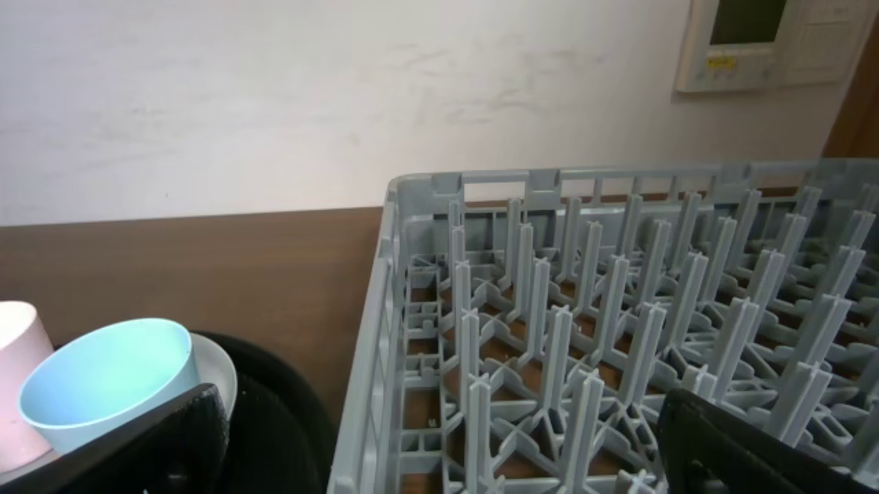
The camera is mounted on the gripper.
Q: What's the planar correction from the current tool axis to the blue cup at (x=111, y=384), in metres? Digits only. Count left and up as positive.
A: (0.190, -0.110)
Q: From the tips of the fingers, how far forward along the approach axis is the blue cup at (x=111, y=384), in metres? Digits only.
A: 0.128
